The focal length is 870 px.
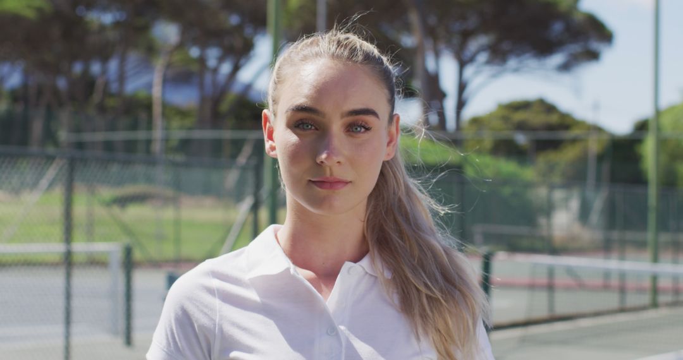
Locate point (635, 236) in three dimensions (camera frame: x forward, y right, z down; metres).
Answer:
(18.23, 6.16, 1.19)

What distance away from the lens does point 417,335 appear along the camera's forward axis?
1.72m

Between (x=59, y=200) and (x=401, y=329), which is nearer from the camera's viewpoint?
(x=401, y=329)

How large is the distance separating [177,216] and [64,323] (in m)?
6.46

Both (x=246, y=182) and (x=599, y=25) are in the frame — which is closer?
(x=246, y=182)

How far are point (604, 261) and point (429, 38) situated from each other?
17477 millimetres

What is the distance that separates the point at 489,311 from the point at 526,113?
100ft

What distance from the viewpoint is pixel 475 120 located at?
39938 mm

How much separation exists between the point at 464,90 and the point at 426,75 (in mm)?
5996

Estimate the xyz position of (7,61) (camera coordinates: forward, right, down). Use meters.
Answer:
(40.44, -15.53, -5.52)

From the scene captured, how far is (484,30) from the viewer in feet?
107

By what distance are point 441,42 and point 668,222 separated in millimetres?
15132

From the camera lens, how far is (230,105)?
149 feet

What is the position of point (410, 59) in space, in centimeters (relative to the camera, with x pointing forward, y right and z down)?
(2741, 218, -380)

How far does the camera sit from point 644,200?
19250mm

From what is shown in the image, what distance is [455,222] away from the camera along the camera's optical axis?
420 inches

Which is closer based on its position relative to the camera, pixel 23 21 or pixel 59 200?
pixel 59 200

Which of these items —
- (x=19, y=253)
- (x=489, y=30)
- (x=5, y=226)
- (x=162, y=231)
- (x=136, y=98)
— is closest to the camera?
(x=19, y=253)

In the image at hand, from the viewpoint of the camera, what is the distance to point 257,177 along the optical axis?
321 inches

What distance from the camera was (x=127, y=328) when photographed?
7.75 metres

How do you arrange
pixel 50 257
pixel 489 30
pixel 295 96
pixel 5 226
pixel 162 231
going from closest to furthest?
pixel 295 96 → pixel 50 257 → pixel 5 226 → pixel 162 231 → pixel 489 30

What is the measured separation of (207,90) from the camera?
147 feet

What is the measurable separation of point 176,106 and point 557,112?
28.7 m
